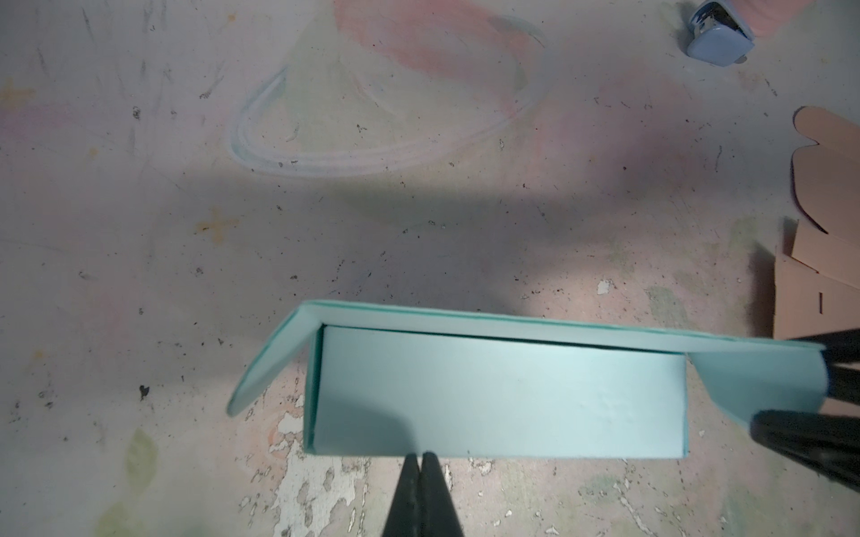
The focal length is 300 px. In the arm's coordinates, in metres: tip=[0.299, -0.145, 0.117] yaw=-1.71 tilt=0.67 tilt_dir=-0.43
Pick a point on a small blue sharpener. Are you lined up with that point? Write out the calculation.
Small blue sharpener: pixel (721, 43)
Going straight down, the gripper lands at: (378, 404)
Error right in the picture ≈ 0.319 m
Error up in the picture ≈ 0.301 m
Picture right, in the arm's axes = (cos(yaw), sin(yaw)) = (cos(-1.71), sin(-1.71)) = (-0.139, -0.990)
Picture up, in the arm's axes = (-sin(yaw), cos(yaw)) = (0.990, -0.139)
Move = error right × picture right + error up × picture up = 0.319 × (-0.139, -0.990) + 0.301 × (0.990, -0.139) = (0.254, -0.358) m
Goal = tip + move = (0.299, -0.145) + (0.254, -0.358) = (0.553, -0.503) m
Length of the move = √(0.254² + (-0.358)²) = 0.439 m
Lined up (within 0.02 m)? 0.439 ≥ 0.02, so no
